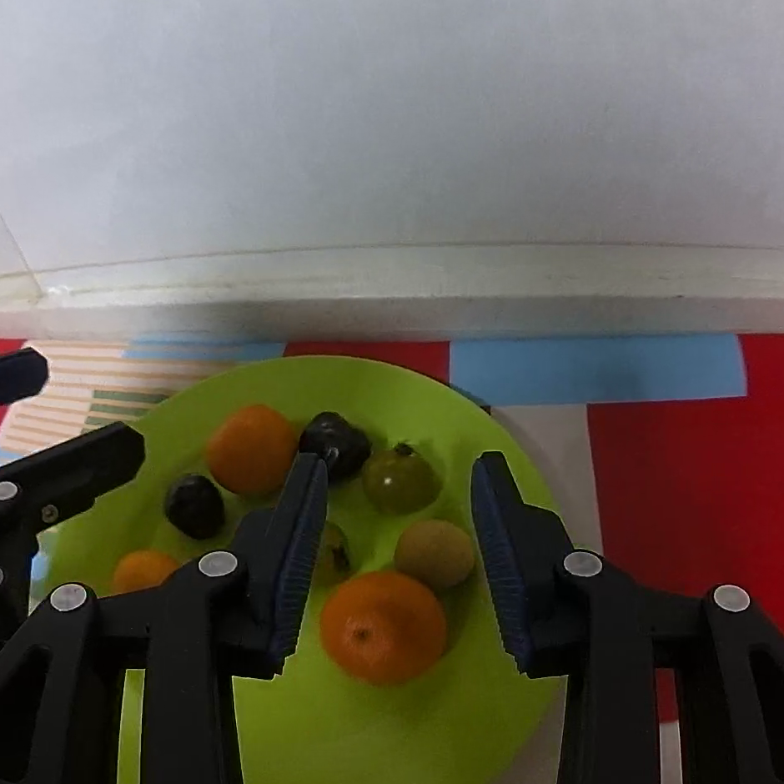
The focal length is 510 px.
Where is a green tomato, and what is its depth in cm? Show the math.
Position in the image: (402, 479)
Endpoints: (366, 497), (431, 465)
Size in the image = √((431 − 366)² + (497 − 465)²) = 72 px
Actual size ≈ 2.9 cm
Distance from the camera = focal length × actual size / size in the image = 510 × 2.9 / 72 = 20.5 cm
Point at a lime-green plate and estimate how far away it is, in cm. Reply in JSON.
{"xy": [357, 757], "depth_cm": 12.8}
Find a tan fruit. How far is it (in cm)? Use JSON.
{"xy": [434, 554], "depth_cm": 16.7}
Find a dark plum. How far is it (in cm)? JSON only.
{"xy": [337, 445], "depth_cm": 20.4}
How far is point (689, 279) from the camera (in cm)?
22.7
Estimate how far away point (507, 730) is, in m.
0.124
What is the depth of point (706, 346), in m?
0.233
